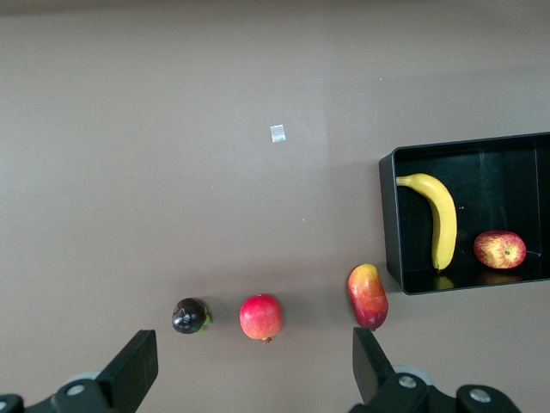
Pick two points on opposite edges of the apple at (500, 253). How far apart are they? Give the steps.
Physical size ≈ 6.6 cm
Opposite edges: (500, 231), (500, 268)
Size in pixels = 268 − 231 = 37 px
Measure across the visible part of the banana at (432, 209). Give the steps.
Physical size ≈ 15.9 cm
Opposite edges: (416, 173), (452, 253)
Size in pixels = √((452 − 416)² + (253 − 173)²) = 88 px
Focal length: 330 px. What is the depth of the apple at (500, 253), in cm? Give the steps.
Distance from the camera = focal length × physical size ÷ size in pixels = 330 × 6.6 ÷ 37 = 58.9 cm
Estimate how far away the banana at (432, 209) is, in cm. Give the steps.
Distance from the camera = focal length × physical size ÷ size in pixels = 330 × 15.9 ÷ 88 = 59.6 cm
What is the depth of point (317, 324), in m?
0.643
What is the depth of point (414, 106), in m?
0.618
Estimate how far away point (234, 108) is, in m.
0.613
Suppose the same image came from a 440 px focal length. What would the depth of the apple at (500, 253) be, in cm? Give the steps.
Distance from the camera = focal length × physical size ÷ size in pixels = 440 × 6.6 ÷ 37 = 78.5 cm
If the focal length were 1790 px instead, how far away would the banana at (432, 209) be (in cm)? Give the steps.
Distance from the camera = focal length × physical size ÷ size in pixels = 1790 × 15.9 ÷ 88 = 323.4 cm
